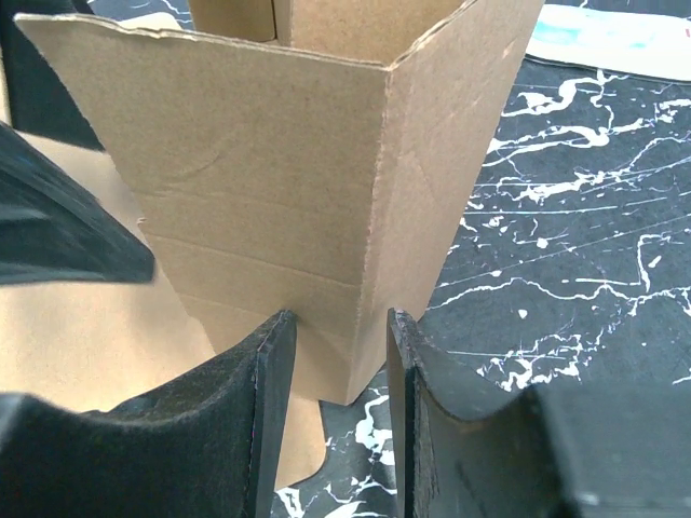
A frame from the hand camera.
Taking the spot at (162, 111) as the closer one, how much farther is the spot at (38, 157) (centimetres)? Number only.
3.4
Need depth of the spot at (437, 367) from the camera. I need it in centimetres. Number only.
9.2
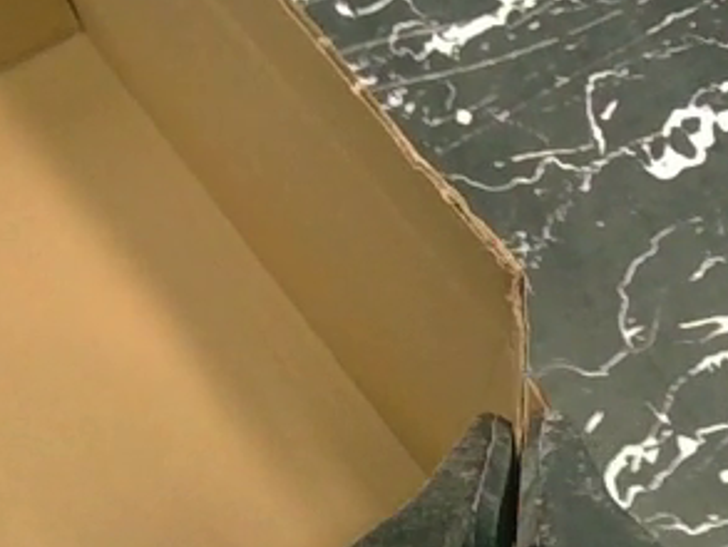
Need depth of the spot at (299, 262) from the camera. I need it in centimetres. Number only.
36.2
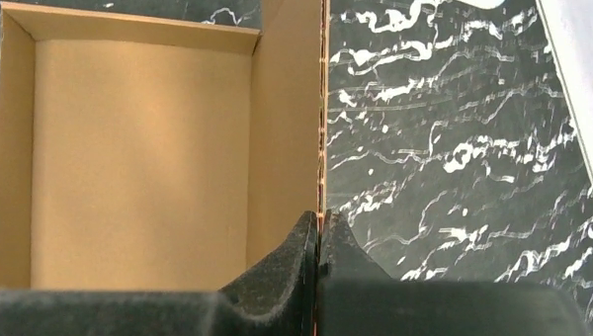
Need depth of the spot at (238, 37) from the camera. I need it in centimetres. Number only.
36.9
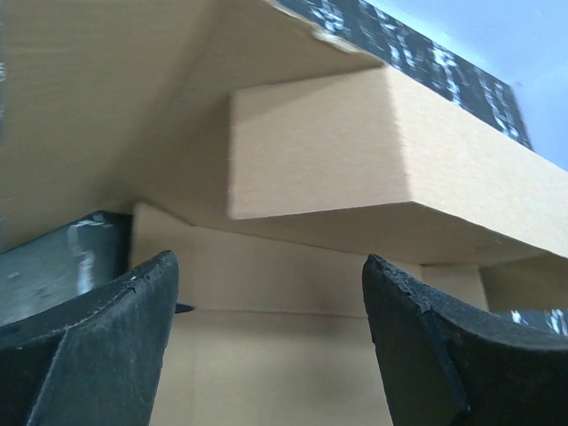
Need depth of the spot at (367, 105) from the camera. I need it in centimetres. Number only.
13.6
